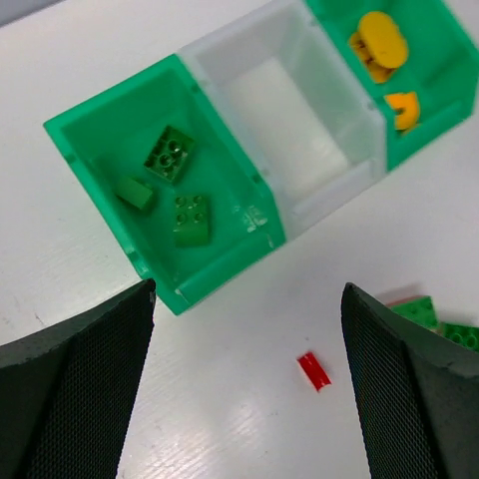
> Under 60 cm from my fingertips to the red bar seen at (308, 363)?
Yes
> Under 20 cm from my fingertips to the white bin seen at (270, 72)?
No
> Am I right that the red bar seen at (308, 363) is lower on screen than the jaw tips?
Yes
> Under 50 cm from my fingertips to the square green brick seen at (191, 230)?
Yes
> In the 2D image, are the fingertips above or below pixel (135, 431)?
Above
